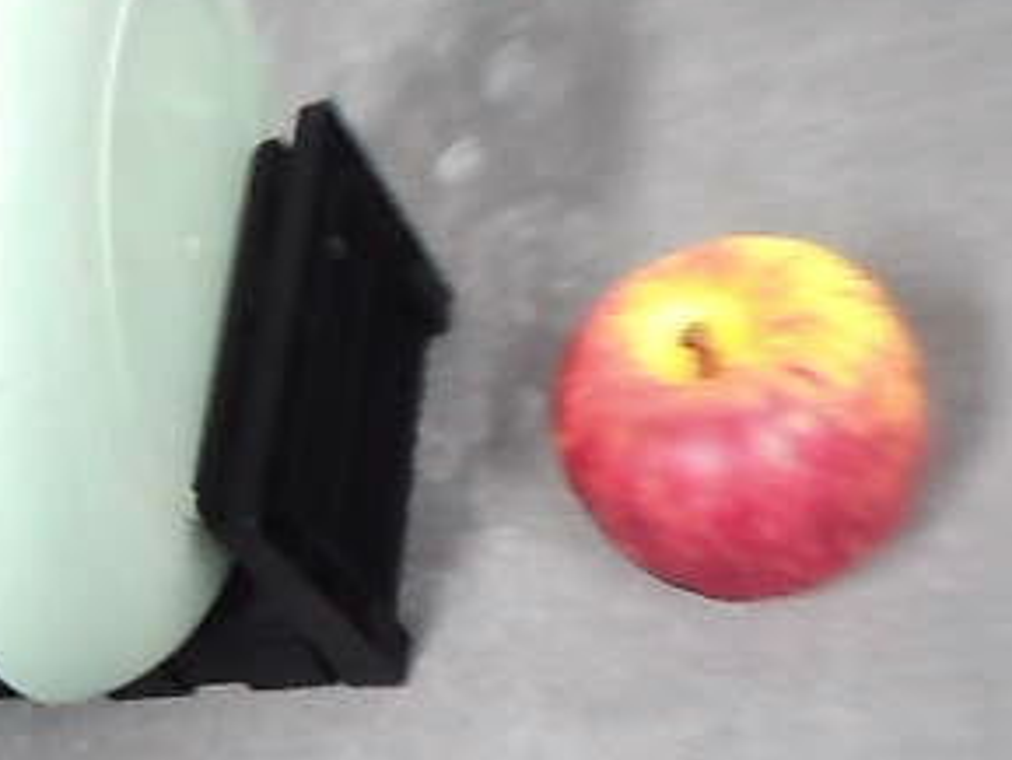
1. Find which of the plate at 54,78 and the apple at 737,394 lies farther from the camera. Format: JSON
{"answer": "apple"}
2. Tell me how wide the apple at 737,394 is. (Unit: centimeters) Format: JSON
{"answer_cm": 7.3}
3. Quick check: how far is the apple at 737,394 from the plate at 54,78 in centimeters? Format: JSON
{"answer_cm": 13.8}
